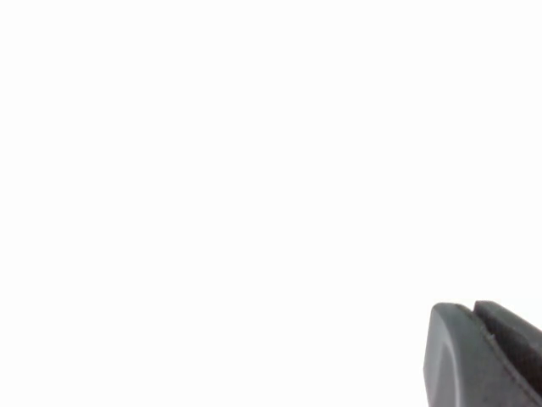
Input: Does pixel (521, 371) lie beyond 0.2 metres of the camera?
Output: No
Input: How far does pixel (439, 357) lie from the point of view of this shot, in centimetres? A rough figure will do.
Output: It's roughly 10 centimetres from the lens.
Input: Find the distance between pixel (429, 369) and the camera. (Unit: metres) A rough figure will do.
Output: Roughly 0.11 metres from the viewpoint.
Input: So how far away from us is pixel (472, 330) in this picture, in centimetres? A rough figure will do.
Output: Approximately 9 centimetres.
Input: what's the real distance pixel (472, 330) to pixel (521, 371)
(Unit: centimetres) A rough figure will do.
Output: Around 1 centimetre.
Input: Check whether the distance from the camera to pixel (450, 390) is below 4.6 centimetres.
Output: No
